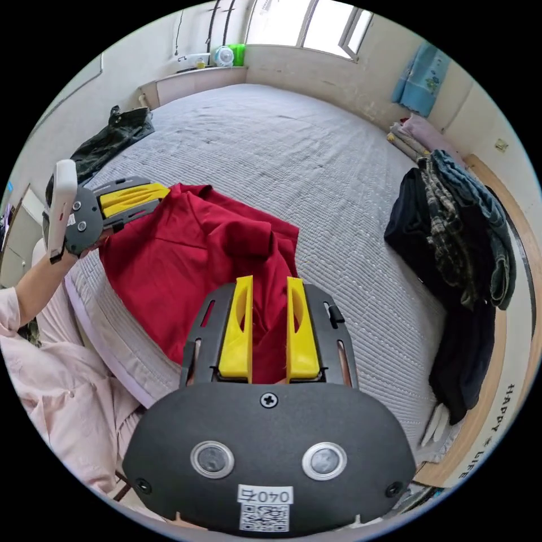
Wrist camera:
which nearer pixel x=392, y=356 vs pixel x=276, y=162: Pixel x=392, y=356.
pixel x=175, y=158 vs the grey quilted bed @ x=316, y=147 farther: The grey quilted bed @ x=316, y=147.
